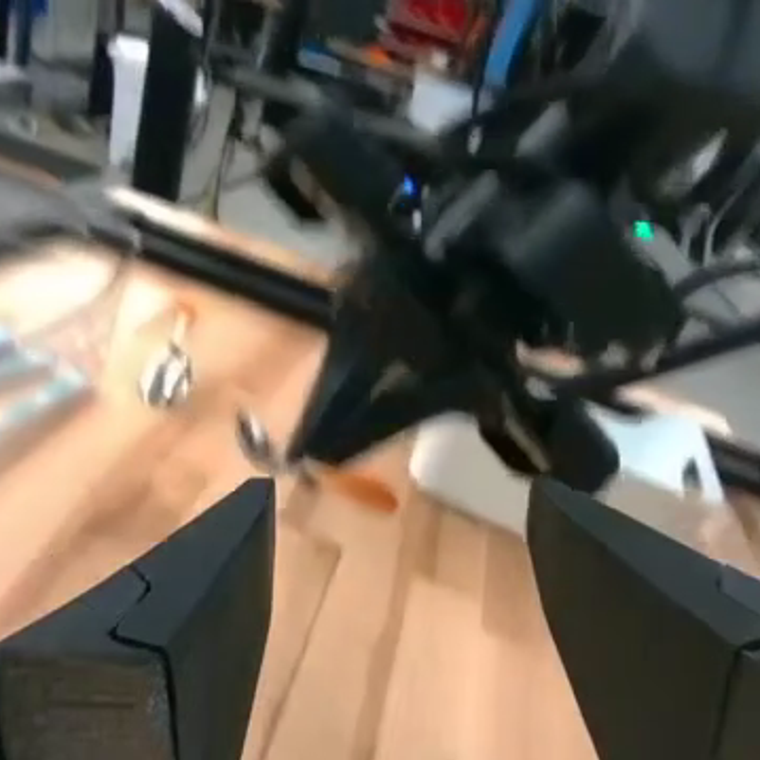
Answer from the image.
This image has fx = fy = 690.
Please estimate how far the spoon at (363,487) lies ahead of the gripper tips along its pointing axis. Still 317 mm.
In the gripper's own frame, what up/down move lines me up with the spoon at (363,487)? Shift 167 mm down.
